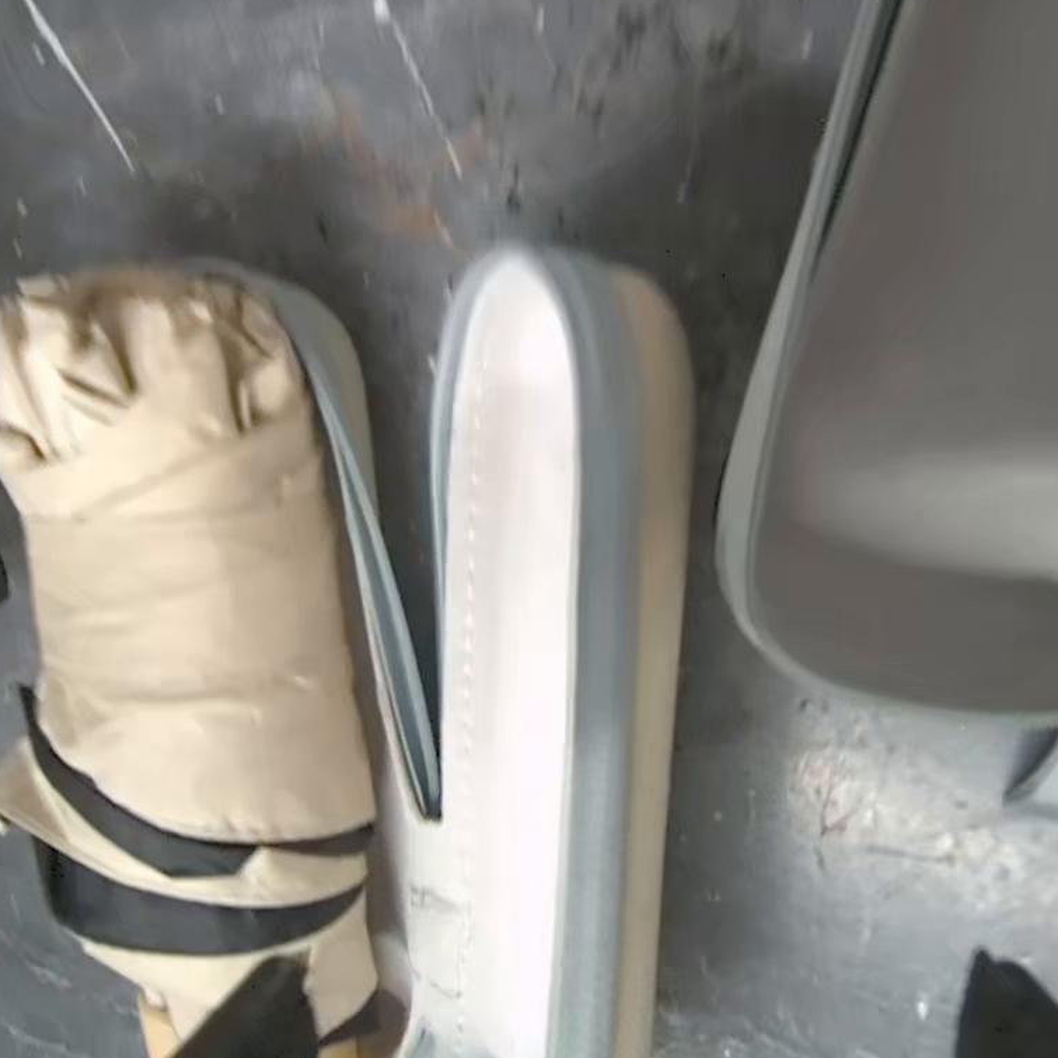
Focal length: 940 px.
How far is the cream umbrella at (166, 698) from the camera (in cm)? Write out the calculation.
Actual size ≈ 6.4 cm
Endpoints: (26, 707), (359, 687)
Size in pixels = √((359 - 26)² + (707 - 687)²) = 334 px
Distance from the camera = focal length × actual size / size in pixels = 940 × 6.4 / 334 = 18.0 cm
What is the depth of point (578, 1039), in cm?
14.7
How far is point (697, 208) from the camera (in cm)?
17.6
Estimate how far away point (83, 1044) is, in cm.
28.4
